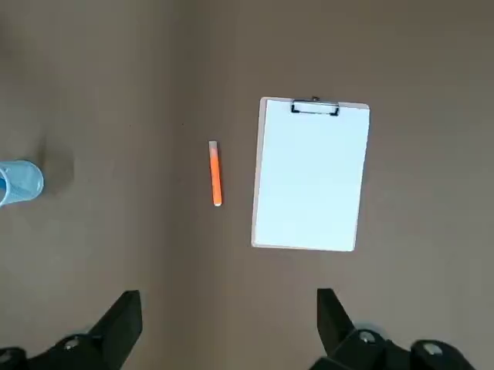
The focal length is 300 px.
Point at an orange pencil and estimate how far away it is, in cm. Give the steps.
Location: (213, 144)
Endpoints: (213, 140), (217, 205)
Size in the image = √((217 - 213)² + (205 - 140)²) = 65 px
Actual size ≈ 13.4 cm
Distance from the camera = focal length × actual size / size in the image = 300 × 13.4 / 65 = 61.8 cm
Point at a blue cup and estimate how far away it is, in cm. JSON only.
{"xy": [21, 179], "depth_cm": 52.3}
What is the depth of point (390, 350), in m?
0.09
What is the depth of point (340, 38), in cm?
59.0
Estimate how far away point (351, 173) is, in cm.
62.0
